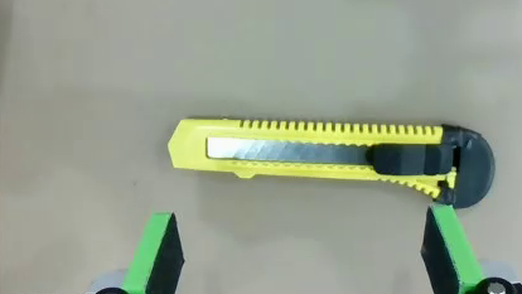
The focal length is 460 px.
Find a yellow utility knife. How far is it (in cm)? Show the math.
Position in the image: (444, 160)
Opposite edges: (177, 128), (493, 171)
Apparent span = √((493 − 177)² + (171 − 128)²) = 319 px
True span ≈ 14.4 cm
Depth = focal length × true span / apparent span = 460 × 14.4 / 319 = 20.8 cm
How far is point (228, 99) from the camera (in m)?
0.203
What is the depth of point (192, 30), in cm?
20.0
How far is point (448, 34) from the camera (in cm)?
19.6
